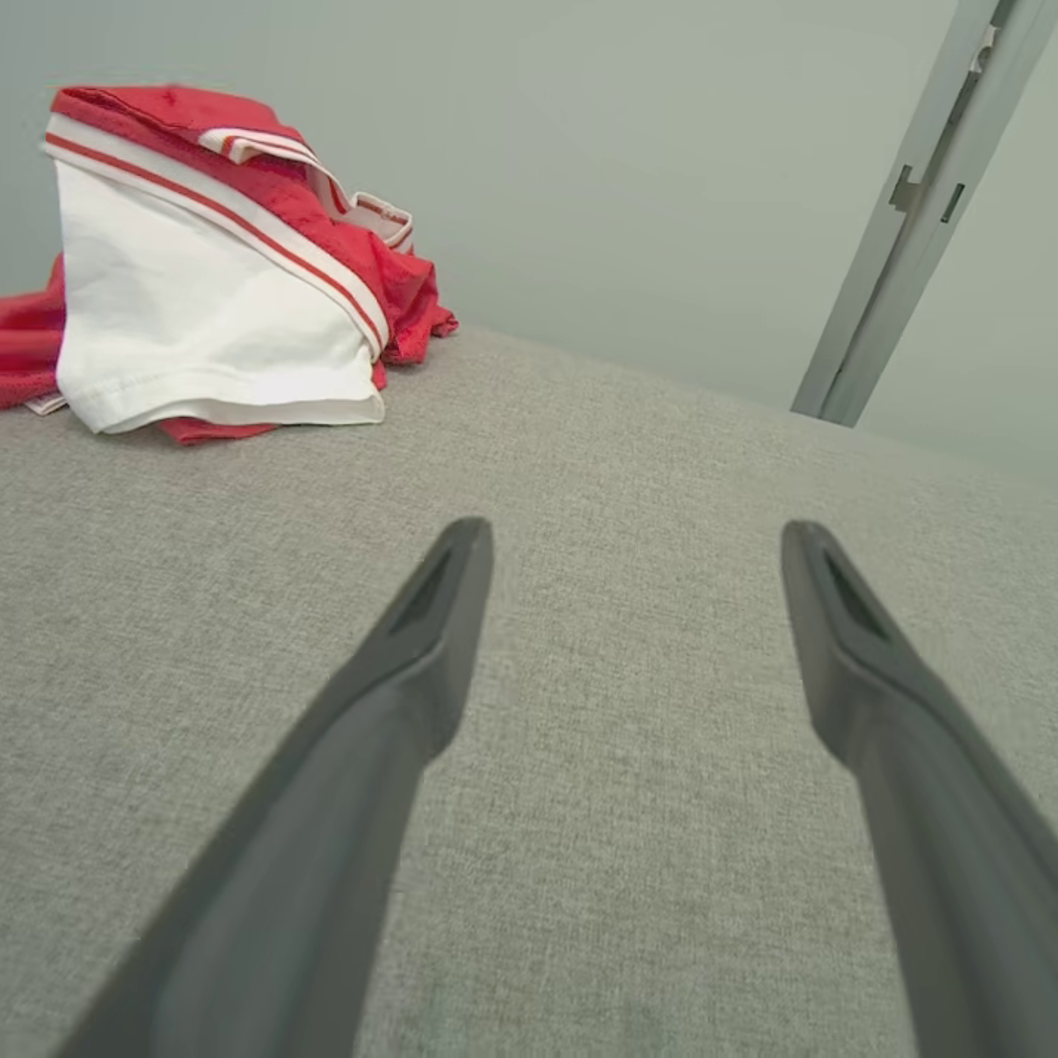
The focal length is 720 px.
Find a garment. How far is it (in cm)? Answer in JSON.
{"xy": [248, 287], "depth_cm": 30.9}
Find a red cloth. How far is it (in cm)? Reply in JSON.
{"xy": [182, 121], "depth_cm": 28.2}
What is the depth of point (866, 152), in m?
0.637
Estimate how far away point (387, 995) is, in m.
0.155
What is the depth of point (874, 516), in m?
0.358
